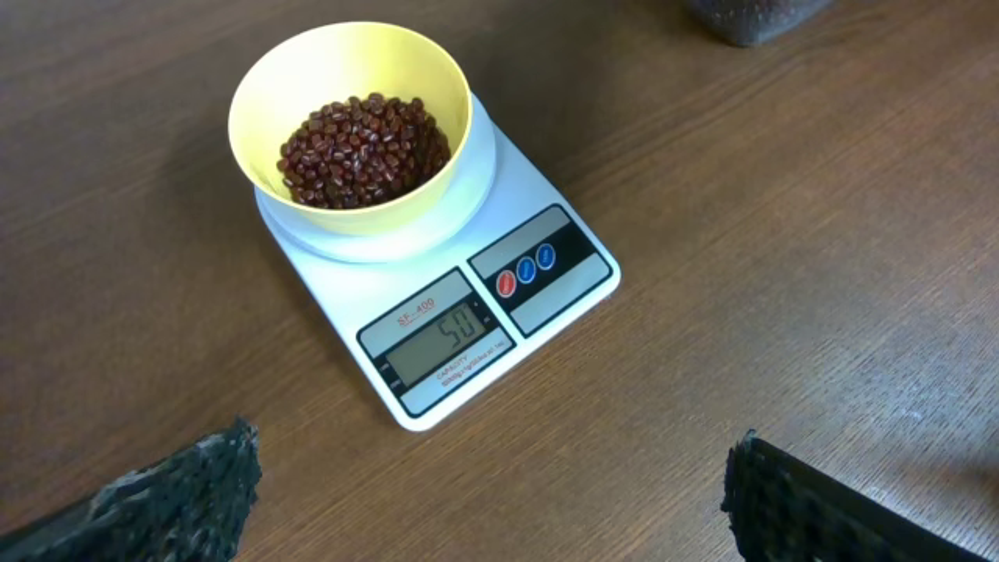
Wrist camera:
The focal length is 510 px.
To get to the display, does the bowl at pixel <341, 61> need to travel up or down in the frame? down
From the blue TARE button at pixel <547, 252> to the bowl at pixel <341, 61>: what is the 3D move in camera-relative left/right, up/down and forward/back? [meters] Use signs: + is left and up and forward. (0.117, 0.107, -0.013)
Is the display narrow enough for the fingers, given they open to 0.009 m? nope
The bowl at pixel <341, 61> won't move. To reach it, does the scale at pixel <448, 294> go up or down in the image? up
